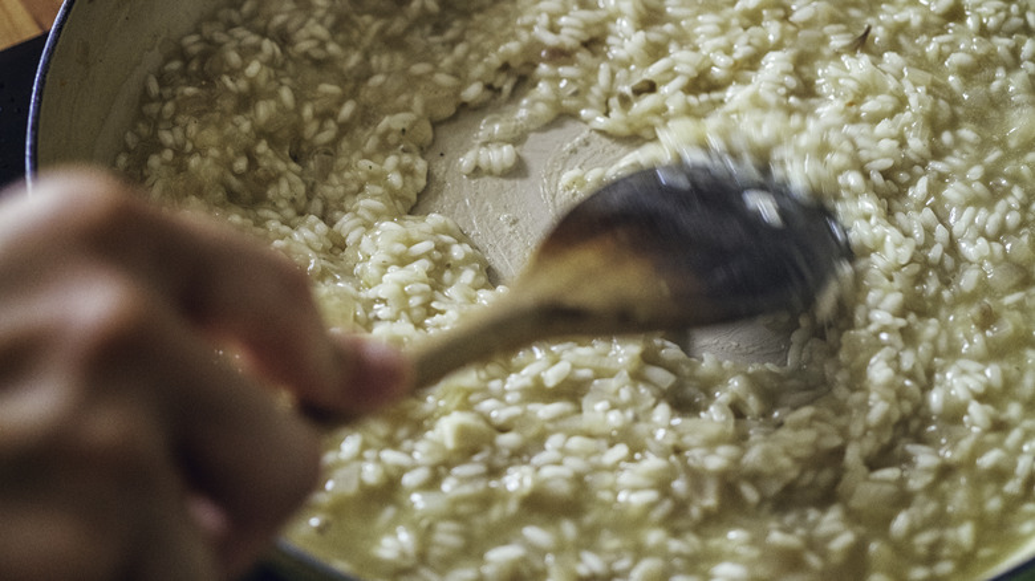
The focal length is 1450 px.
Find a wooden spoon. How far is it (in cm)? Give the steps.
Pixel: (660, 263)
Endpoints: (417, 346), (831, 215)
Apparent span = √((831 - 417)² + (346 - 215)²) = 434 px
True span ≈ 11.5 cm
Distance from the camera = focal length × true span / apparent span = 1450 × 11.5 / 434 = 38.4 cm
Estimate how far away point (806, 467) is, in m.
0.385
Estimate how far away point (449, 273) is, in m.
0.435
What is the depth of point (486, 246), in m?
0.455
